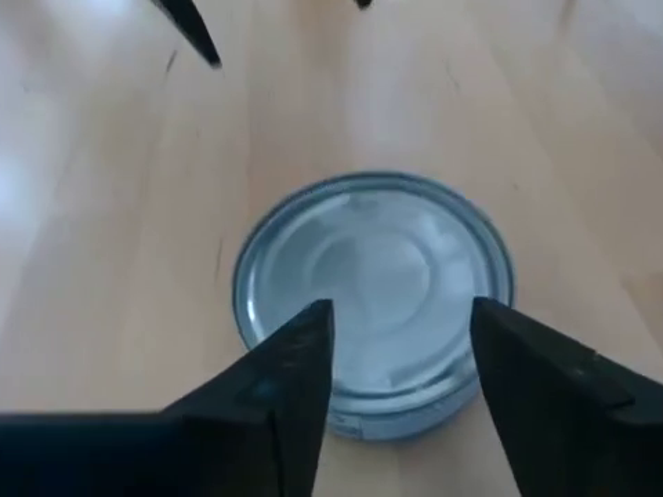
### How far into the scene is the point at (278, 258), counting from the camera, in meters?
0.154

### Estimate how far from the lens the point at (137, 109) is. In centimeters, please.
26.2

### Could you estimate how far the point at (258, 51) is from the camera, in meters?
0.289

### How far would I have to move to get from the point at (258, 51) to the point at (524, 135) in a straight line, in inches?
6.8

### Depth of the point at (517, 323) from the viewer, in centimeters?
8.5

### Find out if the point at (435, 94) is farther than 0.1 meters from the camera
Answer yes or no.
yes

